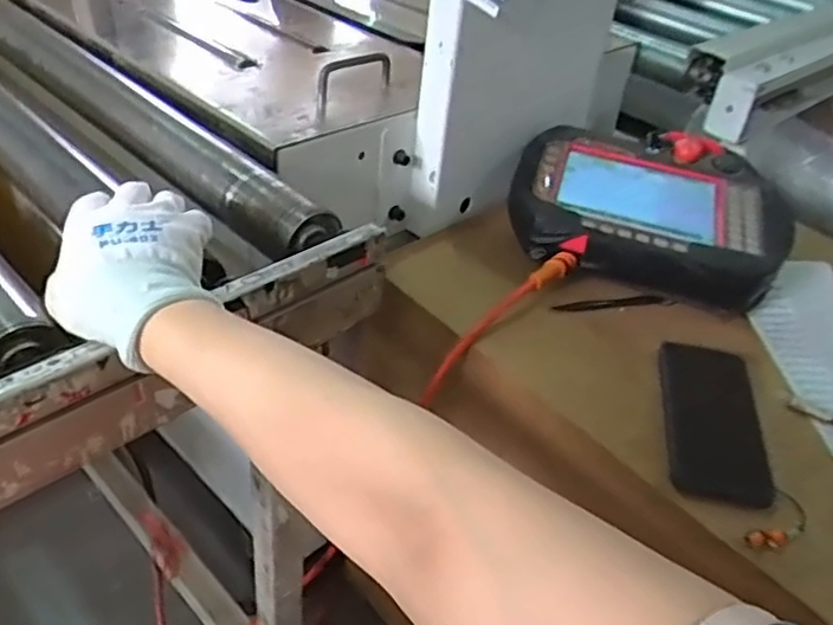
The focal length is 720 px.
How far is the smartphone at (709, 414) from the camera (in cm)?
60.6
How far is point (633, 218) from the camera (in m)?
0.72
